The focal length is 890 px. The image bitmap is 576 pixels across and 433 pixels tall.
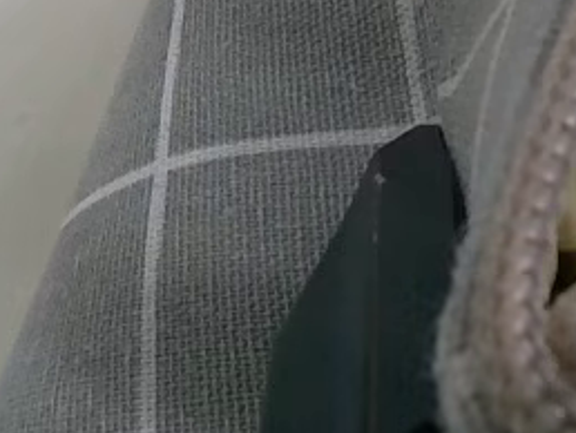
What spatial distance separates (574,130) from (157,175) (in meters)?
0.07

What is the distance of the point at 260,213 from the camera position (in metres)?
0.10

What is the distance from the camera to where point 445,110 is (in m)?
0.10

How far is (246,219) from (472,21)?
35 mm

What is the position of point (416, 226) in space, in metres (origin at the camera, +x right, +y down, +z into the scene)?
(0.010, 0.001, 0.072)

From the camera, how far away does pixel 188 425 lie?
0.309ft

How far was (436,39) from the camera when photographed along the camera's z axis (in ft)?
0.34

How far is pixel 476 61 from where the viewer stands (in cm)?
9.2

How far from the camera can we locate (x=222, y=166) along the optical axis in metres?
0.11

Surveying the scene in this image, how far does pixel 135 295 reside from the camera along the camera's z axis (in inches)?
4.07

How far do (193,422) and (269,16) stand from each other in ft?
0.18

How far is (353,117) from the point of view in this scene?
0.11 meters

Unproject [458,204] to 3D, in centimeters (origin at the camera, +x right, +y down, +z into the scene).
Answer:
(1.4, -0.1, 7.4)

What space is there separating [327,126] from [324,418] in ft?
0.17

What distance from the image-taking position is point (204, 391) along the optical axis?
95 mm

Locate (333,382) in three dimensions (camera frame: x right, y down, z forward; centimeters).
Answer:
(0.3, 1.2, 6.5)
